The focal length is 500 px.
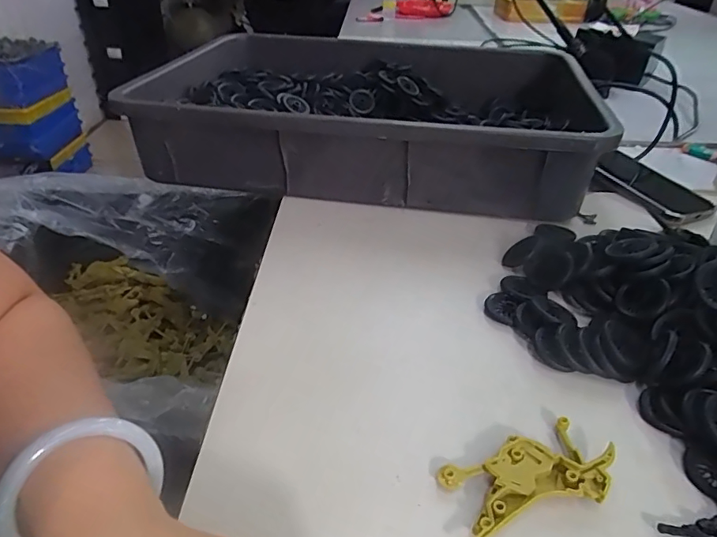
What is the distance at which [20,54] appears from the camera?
1917mm

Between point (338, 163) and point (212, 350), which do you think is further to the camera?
point (212, 350)

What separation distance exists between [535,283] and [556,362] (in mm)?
86

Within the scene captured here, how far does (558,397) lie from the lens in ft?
1.101

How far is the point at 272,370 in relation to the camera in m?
0.350

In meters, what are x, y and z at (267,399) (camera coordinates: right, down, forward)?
(-0.059, 0.085, 0.328)

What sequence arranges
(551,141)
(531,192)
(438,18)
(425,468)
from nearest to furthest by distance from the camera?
(425,468) < (551,141) < (531,192) < (438,18)

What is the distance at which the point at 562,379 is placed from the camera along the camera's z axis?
347 millimetres

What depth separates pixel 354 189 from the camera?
0.532 metres

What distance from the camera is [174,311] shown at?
33.18 inches

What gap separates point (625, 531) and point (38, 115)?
2342 mm

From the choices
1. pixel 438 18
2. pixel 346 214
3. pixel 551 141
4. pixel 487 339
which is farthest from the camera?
pixel 438 18

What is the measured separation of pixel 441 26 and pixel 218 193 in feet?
3.835

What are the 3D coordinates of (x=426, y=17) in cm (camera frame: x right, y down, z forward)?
(22.0, -80.7, 162.4)

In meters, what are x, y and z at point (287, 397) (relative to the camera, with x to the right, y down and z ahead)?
(-0.046, 0.085, 0.331)

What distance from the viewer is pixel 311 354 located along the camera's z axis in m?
0.369

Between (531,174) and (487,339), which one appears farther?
(531,174)

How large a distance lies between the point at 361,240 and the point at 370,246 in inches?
0.55

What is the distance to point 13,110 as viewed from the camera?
75.78 inches

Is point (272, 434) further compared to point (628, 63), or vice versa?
point (628, 63)

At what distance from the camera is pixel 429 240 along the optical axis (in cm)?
50.6

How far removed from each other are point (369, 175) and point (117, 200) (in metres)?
0.437

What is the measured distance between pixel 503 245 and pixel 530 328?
0.129 m
